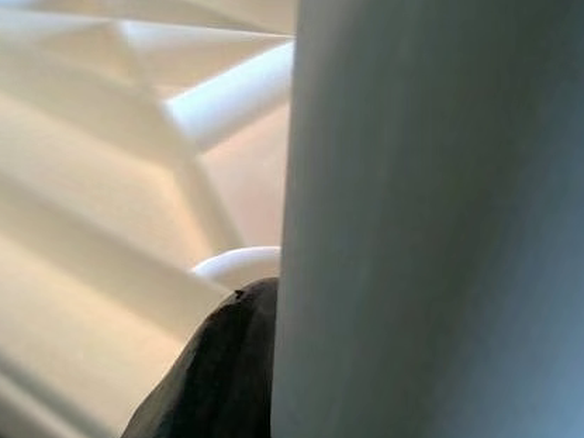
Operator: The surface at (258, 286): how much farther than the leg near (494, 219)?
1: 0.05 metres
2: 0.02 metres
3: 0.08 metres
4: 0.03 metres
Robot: 4
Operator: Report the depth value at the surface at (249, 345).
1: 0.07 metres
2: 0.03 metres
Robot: 1
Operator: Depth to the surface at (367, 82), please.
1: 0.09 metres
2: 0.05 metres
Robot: 2
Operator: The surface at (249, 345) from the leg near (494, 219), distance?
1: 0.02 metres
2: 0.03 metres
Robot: 2
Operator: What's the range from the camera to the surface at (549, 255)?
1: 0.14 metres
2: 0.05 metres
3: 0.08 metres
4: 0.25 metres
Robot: 2
